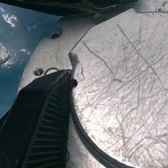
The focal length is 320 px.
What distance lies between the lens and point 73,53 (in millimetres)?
109

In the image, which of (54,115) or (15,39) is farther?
(15,39)

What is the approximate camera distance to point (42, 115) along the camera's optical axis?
0.077m

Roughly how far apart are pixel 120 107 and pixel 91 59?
0.020 meters

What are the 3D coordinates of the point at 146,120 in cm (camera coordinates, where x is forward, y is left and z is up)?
(9.4, -1.9, -1.1)

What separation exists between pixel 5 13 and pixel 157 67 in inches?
3.90

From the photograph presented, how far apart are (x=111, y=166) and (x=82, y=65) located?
0.112ft

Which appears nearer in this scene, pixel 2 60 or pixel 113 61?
pixel 113 61

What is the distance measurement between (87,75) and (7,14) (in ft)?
0.271

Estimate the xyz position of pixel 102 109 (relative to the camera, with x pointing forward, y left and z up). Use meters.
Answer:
(0.098, -0.006, -0.008)

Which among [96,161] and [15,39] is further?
[15,39]

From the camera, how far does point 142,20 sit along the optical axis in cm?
10.9

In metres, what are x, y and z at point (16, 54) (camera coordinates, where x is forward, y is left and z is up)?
(0.159, 0.033, 0.015)

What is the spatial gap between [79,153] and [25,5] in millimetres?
54

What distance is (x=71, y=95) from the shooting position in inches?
4.02

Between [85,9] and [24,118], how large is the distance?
0.055 meters

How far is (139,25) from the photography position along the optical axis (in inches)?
4.27

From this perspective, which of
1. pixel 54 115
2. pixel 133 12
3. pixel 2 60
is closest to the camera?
pixel 54 115

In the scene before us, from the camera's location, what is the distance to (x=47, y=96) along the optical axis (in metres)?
0.084

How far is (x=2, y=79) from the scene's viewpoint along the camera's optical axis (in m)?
0.153

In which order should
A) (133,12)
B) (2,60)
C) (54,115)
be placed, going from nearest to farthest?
(54,115)
(133,12)
(2,60)

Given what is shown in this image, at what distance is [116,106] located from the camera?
0.321ft

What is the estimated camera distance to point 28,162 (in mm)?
68
